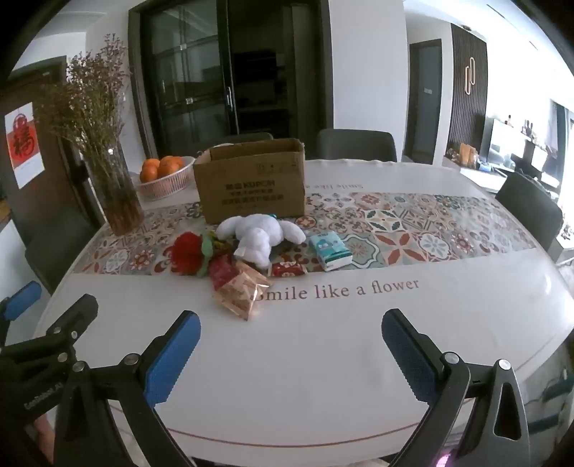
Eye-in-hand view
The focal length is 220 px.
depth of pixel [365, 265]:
0.37 m
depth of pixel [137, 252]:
0.44 m
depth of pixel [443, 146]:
2.16 m
